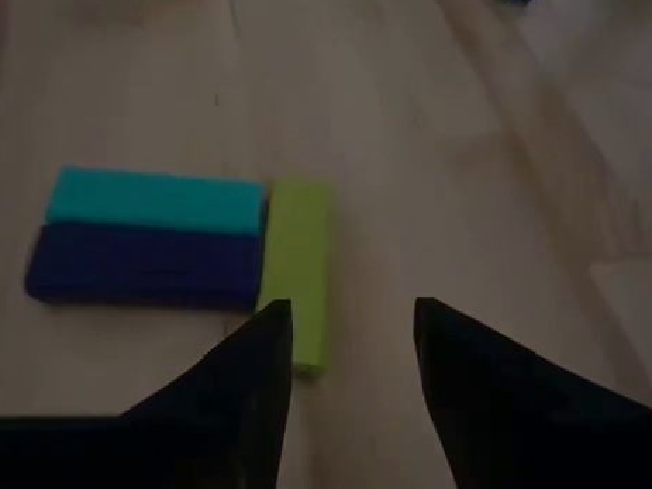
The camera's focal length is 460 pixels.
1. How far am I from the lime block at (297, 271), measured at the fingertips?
Approximately 0.056 m.
